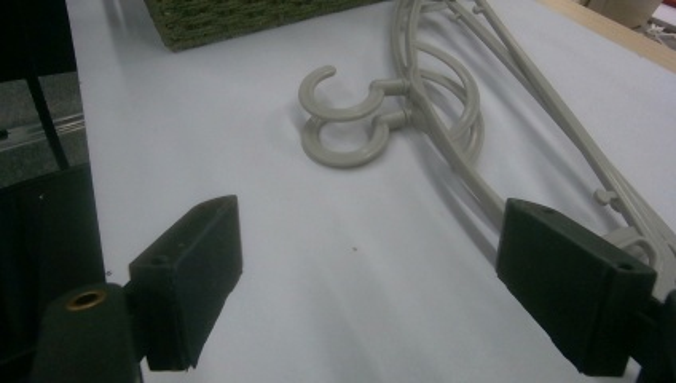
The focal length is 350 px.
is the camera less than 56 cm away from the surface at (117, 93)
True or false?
True
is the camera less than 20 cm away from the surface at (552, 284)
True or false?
True
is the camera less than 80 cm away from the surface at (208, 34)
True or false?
True
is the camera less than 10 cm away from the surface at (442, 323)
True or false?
False
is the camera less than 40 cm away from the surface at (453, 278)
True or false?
True
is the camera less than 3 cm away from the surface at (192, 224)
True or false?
False
